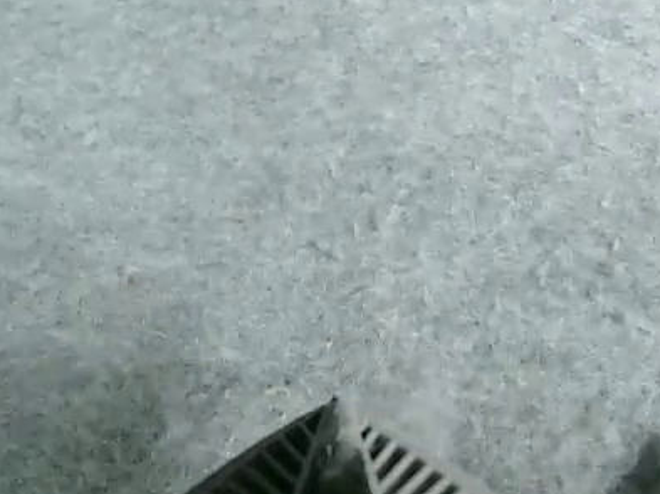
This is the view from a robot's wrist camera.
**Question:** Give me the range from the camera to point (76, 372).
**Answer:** 25cm

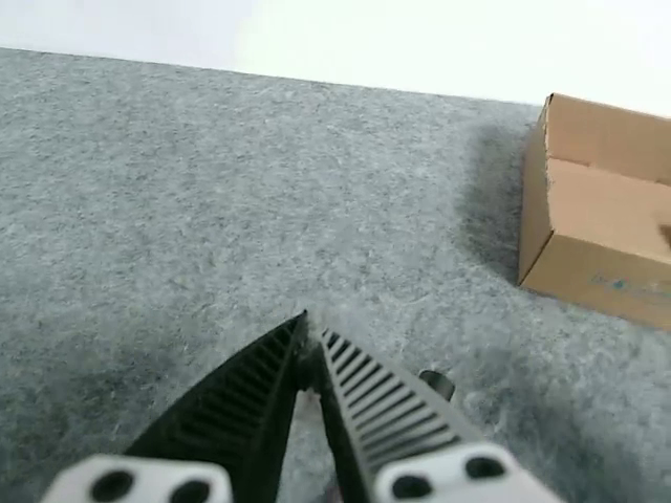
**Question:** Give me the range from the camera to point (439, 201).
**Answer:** 33cm

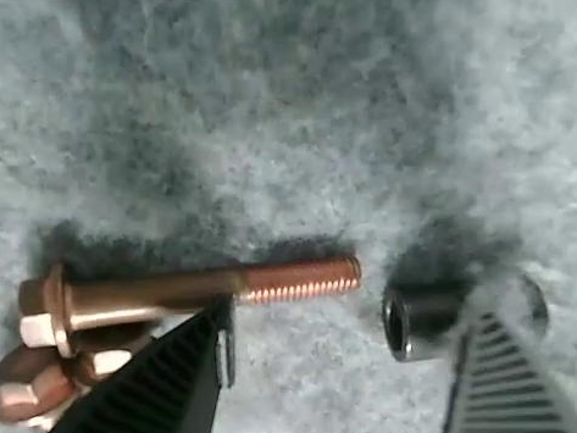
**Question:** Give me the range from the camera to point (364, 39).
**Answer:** 11cm

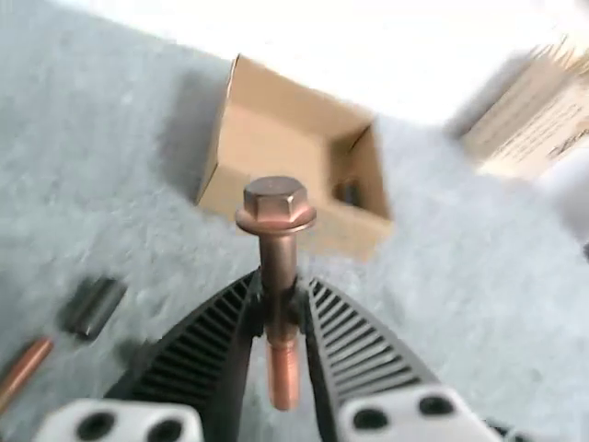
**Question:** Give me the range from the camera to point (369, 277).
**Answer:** 36cm

